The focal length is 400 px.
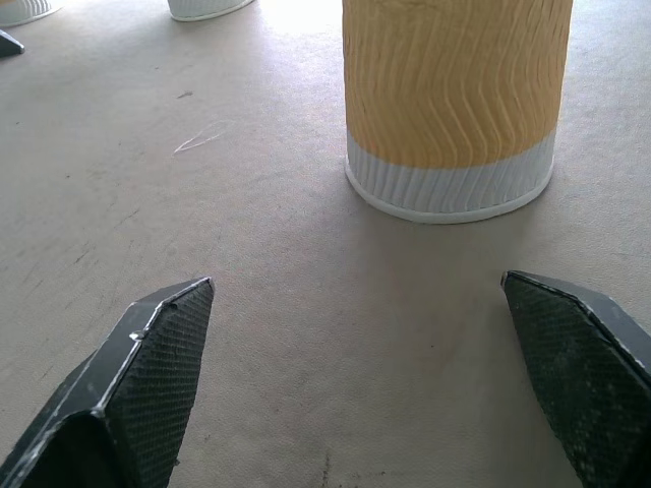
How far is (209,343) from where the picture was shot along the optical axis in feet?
0.369

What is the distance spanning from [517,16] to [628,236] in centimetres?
6.8

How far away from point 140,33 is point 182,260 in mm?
253

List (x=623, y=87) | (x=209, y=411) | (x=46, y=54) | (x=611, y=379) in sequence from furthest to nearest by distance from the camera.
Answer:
(x=46, y=54), (x=623, y=87), (x=209, y=411), (x=611, y=379)

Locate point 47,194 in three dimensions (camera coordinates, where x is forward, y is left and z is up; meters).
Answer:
(0.179, 0.121, 0.022)

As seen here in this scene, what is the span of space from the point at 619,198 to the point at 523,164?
0.032 meters

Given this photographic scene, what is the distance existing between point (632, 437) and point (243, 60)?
23.6cm

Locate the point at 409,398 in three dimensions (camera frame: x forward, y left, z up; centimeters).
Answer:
(9.3, -2.1, -3.5)

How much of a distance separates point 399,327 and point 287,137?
0.101 metres

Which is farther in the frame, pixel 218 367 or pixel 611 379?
pixel 218 367

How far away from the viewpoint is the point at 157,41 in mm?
284

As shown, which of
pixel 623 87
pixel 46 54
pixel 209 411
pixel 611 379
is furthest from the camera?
pixel 46 54

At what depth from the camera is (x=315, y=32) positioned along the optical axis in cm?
23.8

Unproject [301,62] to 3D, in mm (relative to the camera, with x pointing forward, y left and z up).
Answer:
(216, 10, 98)

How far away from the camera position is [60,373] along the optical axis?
0.114 meters

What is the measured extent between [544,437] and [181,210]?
0.132 metres

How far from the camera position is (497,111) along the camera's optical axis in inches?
4.02

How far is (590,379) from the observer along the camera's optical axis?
0.067m

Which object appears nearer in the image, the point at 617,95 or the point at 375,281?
the point at 375,281

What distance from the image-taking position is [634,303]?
0.097 metres

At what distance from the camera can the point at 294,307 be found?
0.114 meters

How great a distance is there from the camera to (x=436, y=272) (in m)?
0.114
